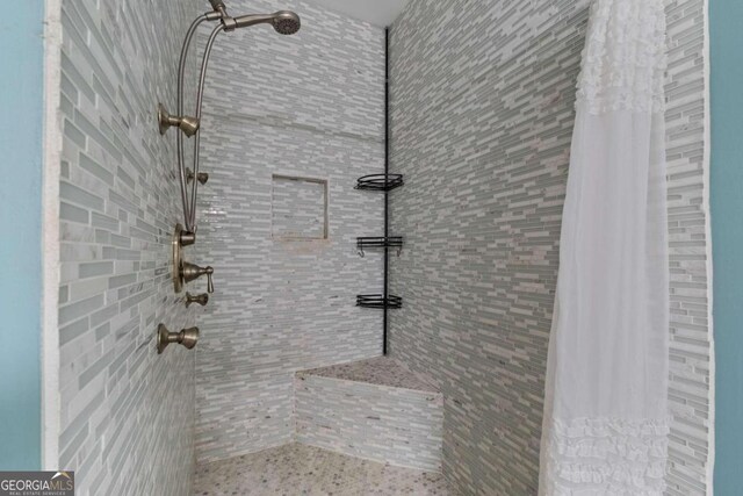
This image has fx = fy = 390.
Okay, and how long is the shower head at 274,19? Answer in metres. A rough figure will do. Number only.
0.2
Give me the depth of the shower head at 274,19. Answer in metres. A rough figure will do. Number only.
1.3
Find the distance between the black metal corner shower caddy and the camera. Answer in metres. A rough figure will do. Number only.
2.1
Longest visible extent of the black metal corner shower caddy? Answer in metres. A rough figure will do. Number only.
1.8
